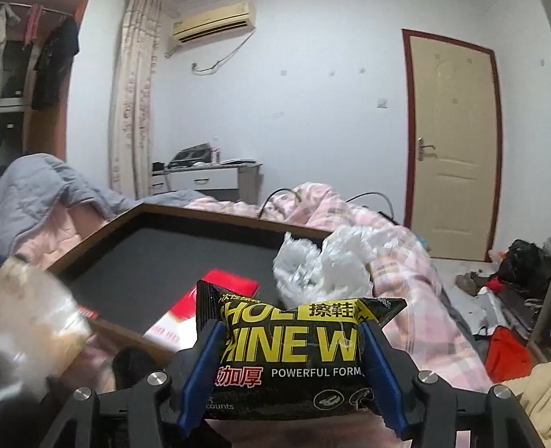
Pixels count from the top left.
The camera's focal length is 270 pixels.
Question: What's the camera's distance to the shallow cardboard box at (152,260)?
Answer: ~26.3 centimetres.

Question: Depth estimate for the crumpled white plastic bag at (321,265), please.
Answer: ~20.1 centimetres.

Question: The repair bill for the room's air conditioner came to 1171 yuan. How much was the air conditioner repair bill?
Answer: The repair bill was 1171 yuan.

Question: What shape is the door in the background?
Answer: A tall rectangle

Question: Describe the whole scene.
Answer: A gripper with blue fingers holds a black and yellow packet in a bedroom. Behind it, a shallow dark tray and some crumpled plastic lie on pink checked bedding. A closed door, a cabinet and a wall-mounted air conditioner are in the background.

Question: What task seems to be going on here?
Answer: A gripper seems to be picking up or moving a packet.

